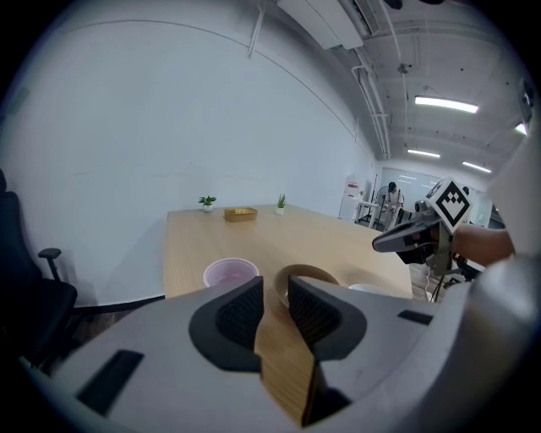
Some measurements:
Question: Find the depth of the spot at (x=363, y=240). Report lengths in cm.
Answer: 52.6 cm from the camera.

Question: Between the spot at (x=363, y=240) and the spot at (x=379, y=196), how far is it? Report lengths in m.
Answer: Approximately 4.906 m.

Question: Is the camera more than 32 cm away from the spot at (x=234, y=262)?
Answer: No

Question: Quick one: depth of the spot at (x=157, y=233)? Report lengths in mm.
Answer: It's roughly 636 mm from the lens.

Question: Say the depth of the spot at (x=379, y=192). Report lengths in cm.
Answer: It's about 392.4 cm away.

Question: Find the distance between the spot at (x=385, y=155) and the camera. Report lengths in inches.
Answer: Somewhere near 152.5 in.

